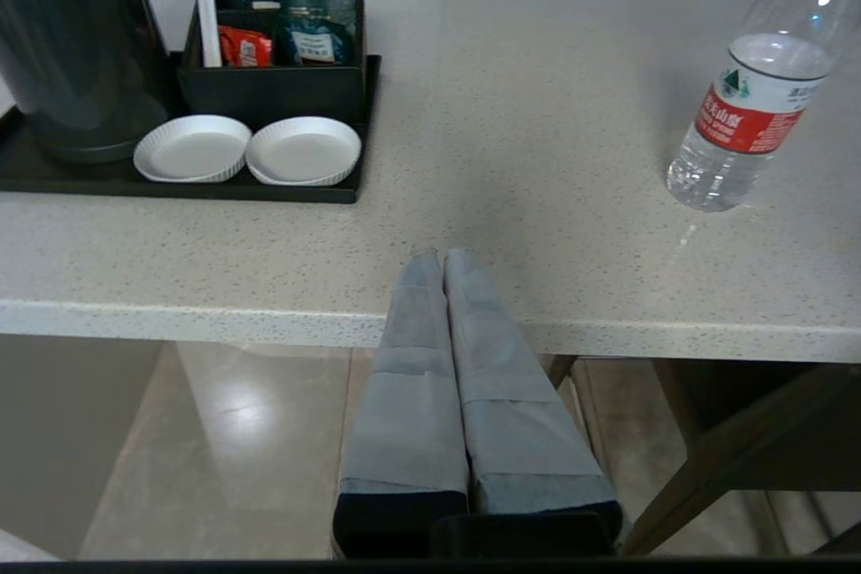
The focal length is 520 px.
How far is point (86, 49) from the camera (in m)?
0.40
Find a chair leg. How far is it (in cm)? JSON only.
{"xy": [684, 497], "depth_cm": 62.5}
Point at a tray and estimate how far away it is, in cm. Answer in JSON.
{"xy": [3, 164], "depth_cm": 46.7}
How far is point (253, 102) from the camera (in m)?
0.49
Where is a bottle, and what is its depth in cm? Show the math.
Pixel: (794, 34)
Endpoints: (719, 71), (799, 116)
Apparent size = √((799 − 719)² + (116 − 71)²) = 92 px
Actual size ≈ 6.1 cm
Distance = focal length × actual size / apparent size = 520 × 6.1 / 92 = 34.5 cm
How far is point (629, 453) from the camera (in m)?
1.15
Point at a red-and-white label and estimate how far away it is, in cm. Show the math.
Pixel: (755, 102)
Endpoints: (716, 79), (792, 126)
Apparent size = √((792 − 716)² + (126 − 79)²) = 89 px
Actual size ≈ 6.2 cm
Distance = focal length × actual size / apparent size = 520 × 6.2 / 89 = 36.2 cm
